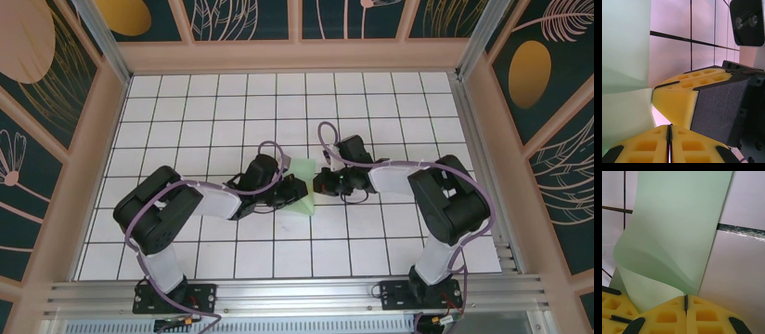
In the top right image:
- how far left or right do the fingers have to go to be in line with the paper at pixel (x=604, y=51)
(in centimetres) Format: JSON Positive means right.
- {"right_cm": -4.3}
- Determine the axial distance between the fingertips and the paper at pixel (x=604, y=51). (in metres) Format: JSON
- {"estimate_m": 0.018}
